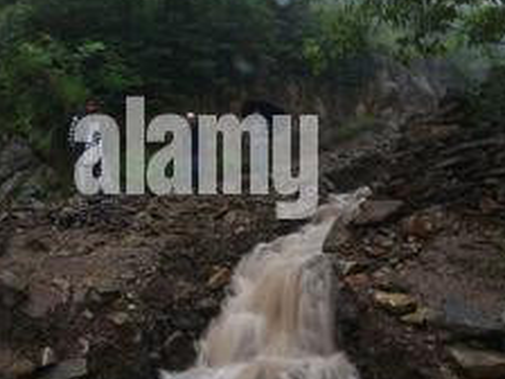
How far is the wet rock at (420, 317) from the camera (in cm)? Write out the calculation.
Edge pixels: (400, 318), (435, 317)
True size ~ 32.5 cm
Size in pixels = sqrt((435 - 400)**2 + (318 - 317)**2) = 35 px
Focal length ~ 540 px
Depth = focal length * true size / size in pixels = 540 * 32.5 / 35 = 501.4 cm
